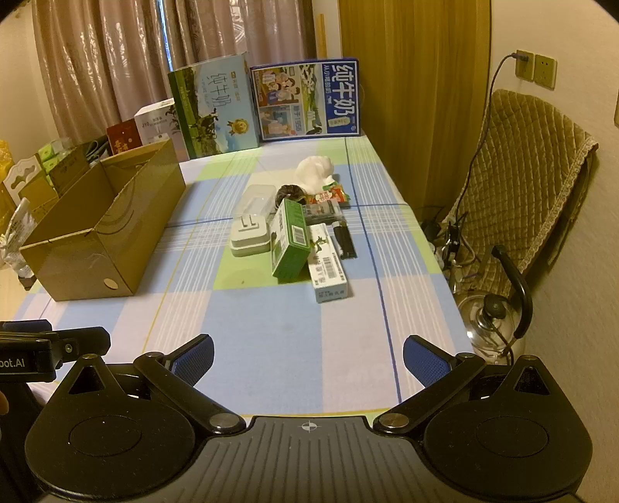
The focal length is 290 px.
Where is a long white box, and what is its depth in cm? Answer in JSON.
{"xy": [329, 271], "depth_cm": 35.4}
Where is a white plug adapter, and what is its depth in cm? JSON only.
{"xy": [250, 236], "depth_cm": 42.2}
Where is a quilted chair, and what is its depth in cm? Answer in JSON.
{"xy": [530, 186], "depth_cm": 56.2}
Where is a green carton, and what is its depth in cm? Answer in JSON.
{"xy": [290, 244], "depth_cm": 34.3}
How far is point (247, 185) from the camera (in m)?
0.59
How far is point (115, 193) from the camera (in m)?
0.60
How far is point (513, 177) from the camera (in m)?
0.63
